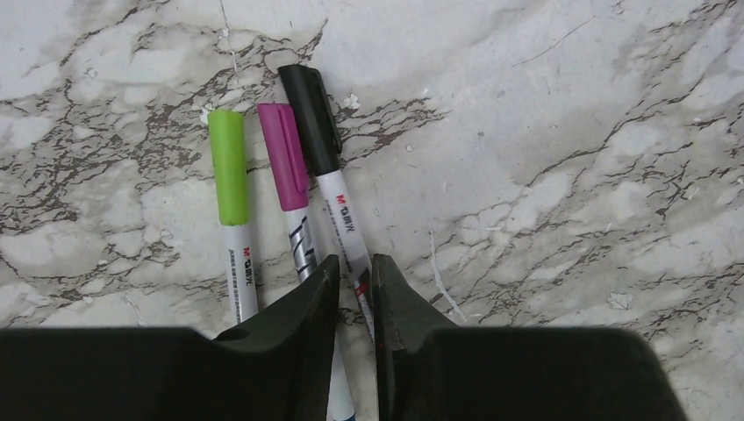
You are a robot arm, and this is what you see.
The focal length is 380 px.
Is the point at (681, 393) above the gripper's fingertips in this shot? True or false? False
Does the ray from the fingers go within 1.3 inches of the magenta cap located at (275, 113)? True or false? False
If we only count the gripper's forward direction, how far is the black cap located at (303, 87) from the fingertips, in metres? 0.042 metres
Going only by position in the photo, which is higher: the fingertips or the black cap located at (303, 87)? The black cap located at (303, 87)
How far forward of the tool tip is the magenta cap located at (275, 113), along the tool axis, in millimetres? 36 millimetres
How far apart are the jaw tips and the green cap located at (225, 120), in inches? 2.8 inches
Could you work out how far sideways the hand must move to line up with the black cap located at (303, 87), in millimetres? Left: 19 millimetres
